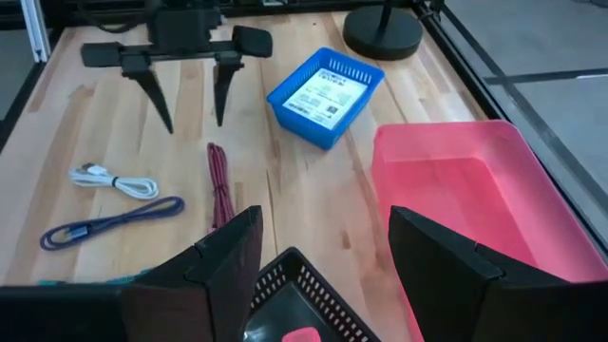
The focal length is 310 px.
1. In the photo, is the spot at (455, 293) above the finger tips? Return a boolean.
False.
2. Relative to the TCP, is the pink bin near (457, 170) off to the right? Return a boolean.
True
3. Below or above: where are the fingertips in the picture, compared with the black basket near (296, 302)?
The fingertips appear above the black basket near (296, 302) in the picture.
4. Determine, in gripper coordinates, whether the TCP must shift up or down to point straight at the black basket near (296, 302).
In the gripper frame, the vertical direction toward the black basket near (296, 302) is down.
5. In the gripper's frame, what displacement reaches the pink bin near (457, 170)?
The fingertips will meet the pink bin near (457, 170) after a gripper-frame move of 8.1 inches to the right, 3.8 inches down and 12.2 inches forward.
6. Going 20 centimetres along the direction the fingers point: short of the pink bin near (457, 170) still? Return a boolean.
True
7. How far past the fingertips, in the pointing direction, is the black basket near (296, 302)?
6.2 inches along the approach axis.
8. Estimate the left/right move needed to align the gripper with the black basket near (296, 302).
For the black basket near (296, 302): 0.7 inches to the left.
